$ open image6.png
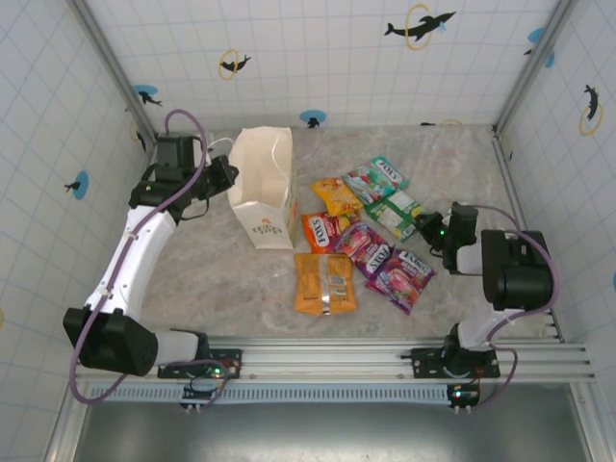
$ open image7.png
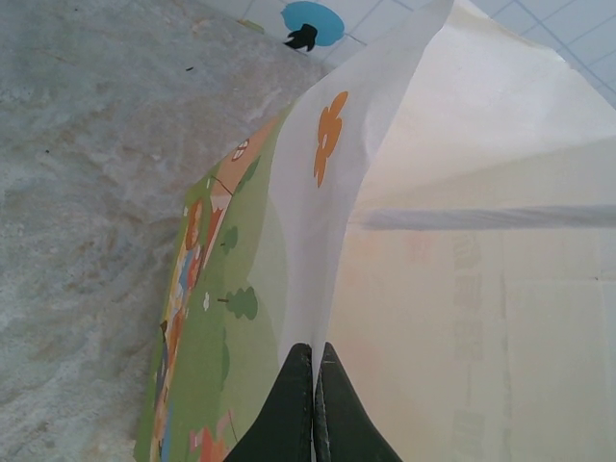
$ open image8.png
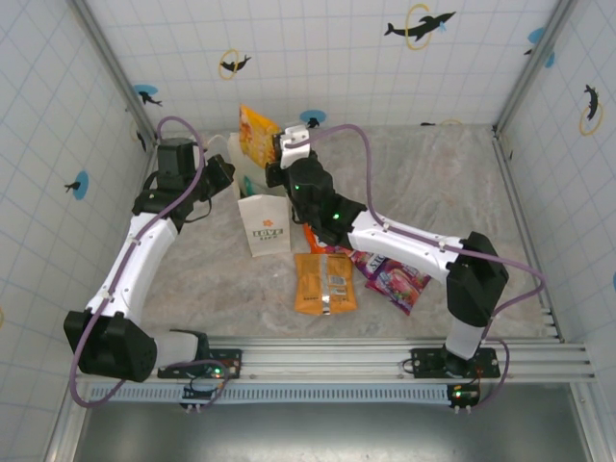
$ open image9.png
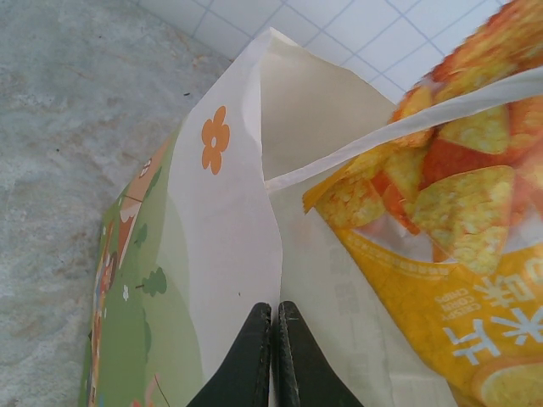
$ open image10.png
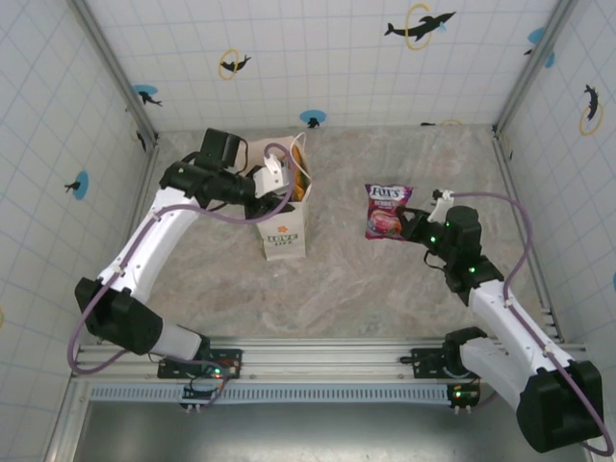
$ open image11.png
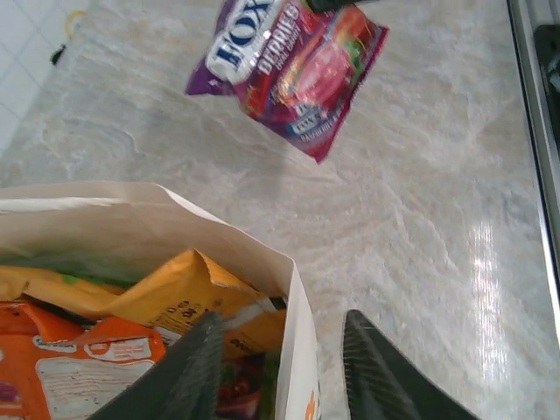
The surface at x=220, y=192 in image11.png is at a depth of 42.4 cm.
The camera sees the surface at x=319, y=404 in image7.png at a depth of 6.7 cm.
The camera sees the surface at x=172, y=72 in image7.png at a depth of 39.6 cm.
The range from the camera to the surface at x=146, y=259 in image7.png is 33.3 cm.
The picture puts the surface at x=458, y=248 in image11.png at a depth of 36.0 cm.
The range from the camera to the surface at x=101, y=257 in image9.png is 30.0 cm.
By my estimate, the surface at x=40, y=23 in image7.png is 33.7 cm from the camera.
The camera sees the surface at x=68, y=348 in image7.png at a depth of 28.5 cm.
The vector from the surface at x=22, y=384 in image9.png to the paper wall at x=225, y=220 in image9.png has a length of 25.1 cm.
